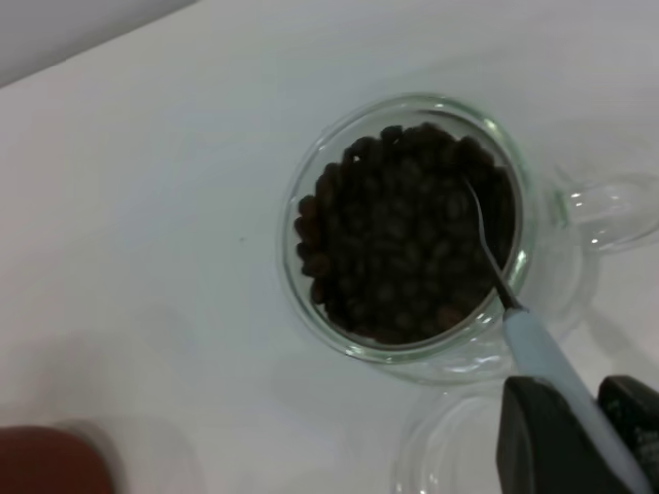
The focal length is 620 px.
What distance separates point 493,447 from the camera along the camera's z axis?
0.248 meters

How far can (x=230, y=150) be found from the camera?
345 millimetres

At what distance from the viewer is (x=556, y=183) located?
0.841ft

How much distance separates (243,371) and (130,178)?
0.474ft

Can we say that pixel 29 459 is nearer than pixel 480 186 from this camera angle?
No

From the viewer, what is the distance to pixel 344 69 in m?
0.321

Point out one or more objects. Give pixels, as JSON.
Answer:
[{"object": "blue spoon", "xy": [535, 349]}]

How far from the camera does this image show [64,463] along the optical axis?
311 millimetres

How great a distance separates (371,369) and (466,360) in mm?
43

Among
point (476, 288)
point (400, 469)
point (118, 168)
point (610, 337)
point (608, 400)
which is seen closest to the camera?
point (608, 400)

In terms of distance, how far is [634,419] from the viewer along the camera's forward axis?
0.111 m

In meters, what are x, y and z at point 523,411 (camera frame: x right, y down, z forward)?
(0.034, 0.027, 0.109)

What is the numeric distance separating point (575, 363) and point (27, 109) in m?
0.391

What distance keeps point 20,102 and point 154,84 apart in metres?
0.129

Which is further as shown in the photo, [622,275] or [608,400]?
[622,275]

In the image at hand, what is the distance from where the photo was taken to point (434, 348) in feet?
0.644

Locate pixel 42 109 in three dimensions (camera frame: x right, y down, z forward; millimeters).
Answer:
(-193, -98, 434)

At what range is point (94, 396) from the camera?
35.3 centimetres
